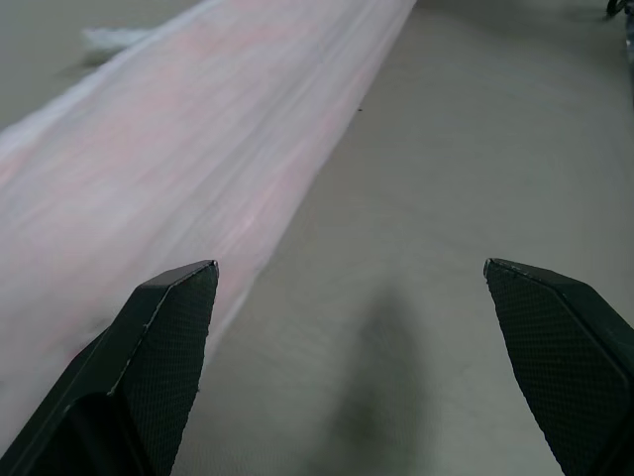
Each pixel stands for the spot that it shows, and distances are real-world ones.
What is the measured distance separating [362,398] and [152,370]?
0.070 meters

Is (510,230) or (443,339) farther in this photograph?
(510,230)

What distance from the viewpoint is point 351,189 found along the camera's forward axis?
16.4 cm

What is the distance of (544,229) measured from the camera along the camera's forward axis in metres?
0.156

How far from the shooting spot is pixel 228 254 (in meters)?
0.139

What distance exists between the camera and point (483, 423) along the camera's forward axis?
11.1 cm

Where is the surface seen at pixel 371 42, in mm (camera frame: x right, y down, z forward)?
(33, -119, 233)

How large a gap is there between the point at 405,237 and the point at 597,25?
25.2 cm

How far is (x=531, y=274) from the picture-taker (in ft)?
0.273

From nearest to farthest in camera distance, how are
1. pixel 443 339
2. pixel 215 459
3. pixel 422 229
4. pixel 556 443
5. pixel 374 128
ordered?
pixel 556 443
pixel 215 459
pixel 443 339
pixel 422 229
pixel 374 128

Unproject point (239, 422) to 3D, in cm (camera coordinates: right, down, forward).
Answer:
(-2.2, 5.1, 10.8)

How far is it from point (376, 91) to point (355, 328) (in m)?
0.135

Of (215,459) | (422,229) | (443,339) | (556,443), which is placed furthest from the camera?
(422,229)

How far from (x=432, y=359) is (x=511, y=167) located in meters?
0.105

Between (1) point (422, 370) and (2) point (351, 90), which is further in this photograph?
(2) point (351, 90)

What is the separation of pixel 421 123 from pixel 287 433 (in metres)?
0.153

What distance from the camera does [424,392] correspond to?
11.7cm

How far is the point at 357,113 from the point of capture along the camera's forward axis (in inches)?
7.61

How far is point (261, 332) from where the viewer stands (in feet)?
0.410

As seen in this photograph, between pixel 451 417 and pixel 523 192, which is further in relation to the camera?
pixel 523 192

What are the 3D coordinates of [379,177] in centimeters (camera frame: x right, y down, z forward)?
(2.7, -2.8, 17.0)

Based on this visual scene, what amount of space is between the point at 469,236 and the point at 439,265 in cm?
2.0

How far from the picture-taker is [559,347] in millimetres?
71
